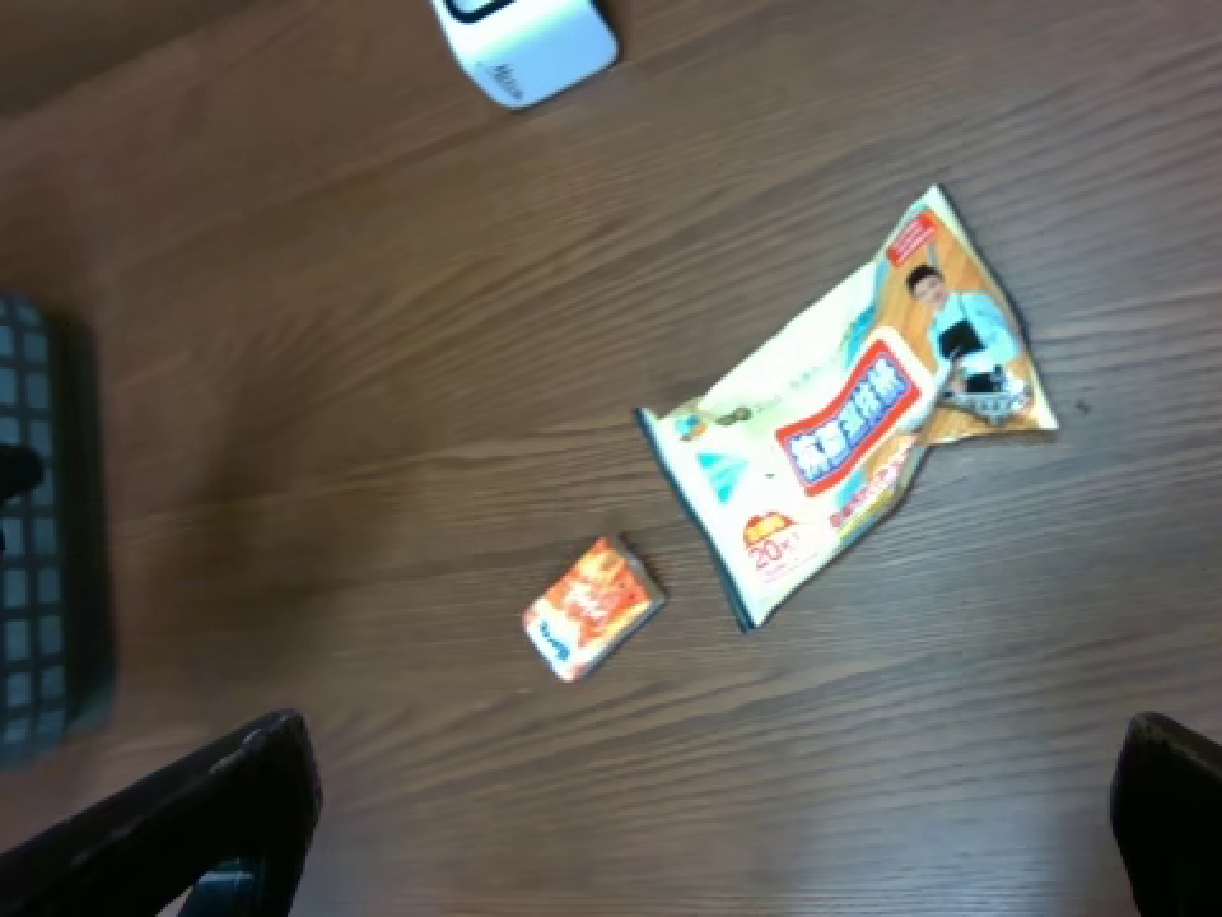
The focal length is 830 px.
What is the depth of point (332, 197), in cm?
59.4
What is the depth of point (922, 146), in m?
0.451
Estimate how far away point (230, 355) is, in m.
0.621
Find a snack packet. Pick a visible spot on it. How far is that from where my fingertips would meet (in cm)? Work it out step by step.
Where the fingertips would meet: at (708, 758), depth ~ 9.5 cm
Snack packet: at (897, 373), depth ~ 40.5 cm
Forward = object depth - fingertip depth = 40.5 - 9.5 = 31.0 cm
Right of the fingertips ~ 9.2 cm
Down from the fingertips ~ -7.5 cm
Total distance = sqrt(forward**2 + right**2 + down**2) = sqrt(31.0**2 + 9.2**2 + (-7.5)**2) = 33.2 cm
